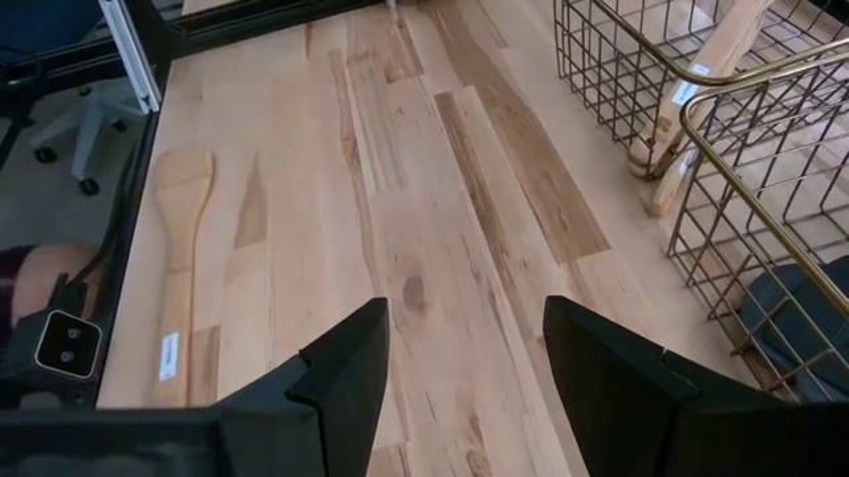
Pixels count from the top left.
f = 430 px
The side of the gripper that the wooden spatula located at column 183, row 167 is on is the left.
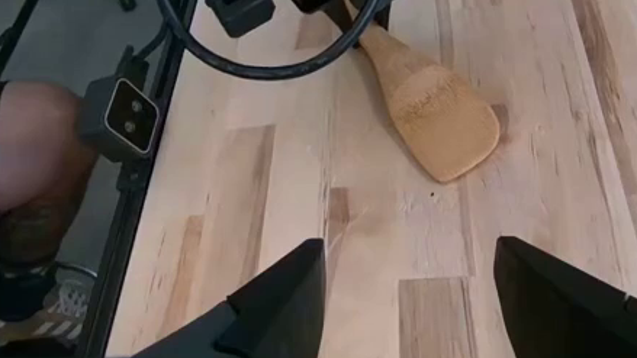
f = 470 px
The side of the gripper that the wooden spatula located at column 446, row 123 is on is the right.
